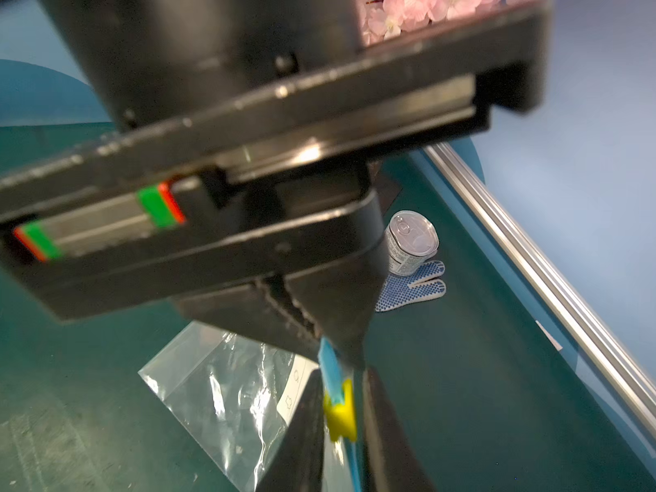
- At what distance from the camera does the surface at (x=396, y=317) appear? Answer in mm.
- 400mm
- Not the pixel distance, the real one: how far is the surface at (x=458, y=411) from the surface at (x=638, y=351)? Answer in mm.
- 248mm
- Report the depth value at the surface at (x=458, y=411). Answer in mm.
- 348mm
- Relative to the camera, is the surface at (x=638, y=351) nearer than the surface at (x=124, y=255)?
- no
